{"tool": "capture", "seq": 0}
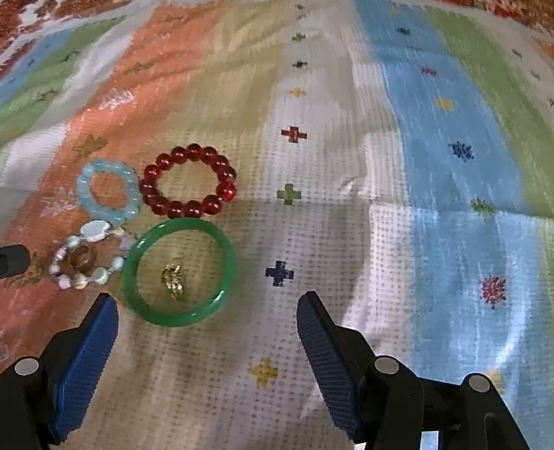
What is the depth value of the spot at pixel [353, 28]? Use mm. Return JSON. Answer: {"value_mm": 362}
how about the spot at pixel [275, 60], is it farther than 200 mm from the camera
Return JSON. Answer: {"value": true}
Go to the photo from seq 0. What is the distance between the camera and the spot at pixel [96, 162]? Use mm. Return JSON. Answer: {"value_mm": 260}
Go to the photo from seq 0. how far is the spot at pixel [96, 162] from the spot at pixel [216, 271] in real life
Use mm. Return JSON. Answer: {"value_mm": 158}
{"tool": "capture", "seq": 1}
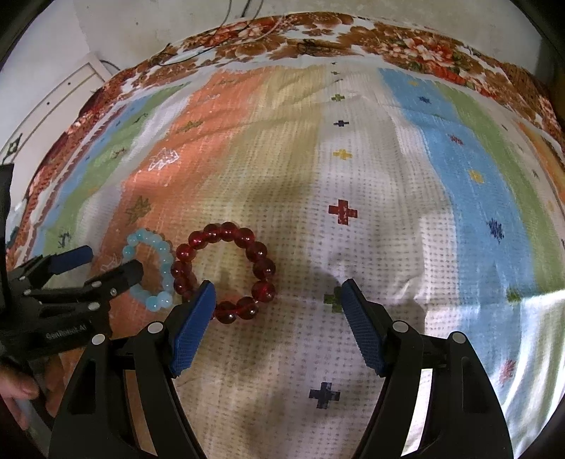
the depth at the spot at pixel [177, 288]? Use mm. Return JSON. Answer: {"value_mm": 129}
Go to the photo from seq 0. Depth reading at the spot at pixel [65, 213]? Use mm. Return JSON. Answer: {"value_mm": 231}
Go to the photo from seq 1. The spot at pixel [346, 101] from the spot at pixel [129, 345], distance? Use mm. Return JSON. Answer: {"value_mm": 291}
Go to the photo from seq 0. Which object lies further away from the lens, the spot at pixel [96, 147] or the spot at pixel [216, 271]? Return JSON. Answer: {"value": "spot at pixel [96, 147]"}
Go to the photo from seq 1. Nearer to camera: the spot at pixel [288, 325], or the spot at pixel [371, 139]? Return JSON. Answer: {"value": "spot at pixel [288, 325]"}
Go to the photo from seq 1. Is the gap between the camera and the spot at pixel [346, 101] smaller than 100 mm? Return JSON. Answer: {"value": false}
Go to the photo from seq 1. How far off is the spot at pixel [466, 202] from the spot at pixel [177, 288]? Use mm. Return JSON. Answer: {"value_mm": 228}
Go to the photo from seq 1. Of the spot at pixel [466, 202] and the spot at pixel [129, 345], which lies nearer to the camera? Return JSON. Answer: {"value": "spot at pixel [129, 345]"}
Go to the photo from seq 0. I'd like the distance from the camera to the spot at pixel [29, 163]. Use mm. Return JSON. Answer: {"value_mm": 267}
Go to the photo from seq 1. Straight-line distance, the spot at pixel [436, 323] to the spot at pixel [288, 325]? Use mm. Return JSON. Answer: {"value_mm": 88}
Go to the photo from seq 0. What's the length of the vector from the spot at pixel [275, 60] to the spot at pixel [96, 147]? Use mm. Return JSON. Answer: {"value_mm": 202}
